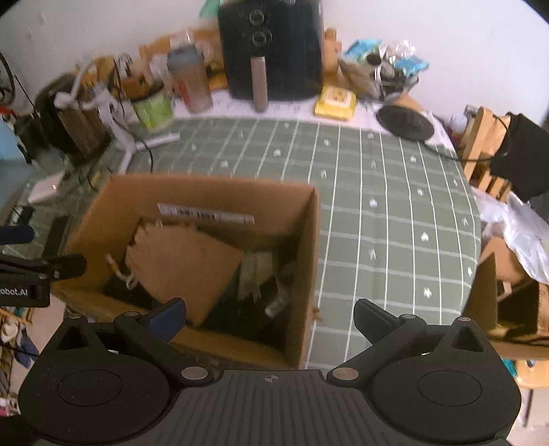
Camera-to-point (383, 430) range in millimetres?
36

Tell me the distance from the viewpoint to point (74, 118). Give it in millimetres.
472

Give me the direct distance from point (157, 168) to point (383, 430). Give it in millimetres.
586

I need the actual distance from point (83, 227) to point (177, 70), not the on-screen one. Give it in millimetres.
446

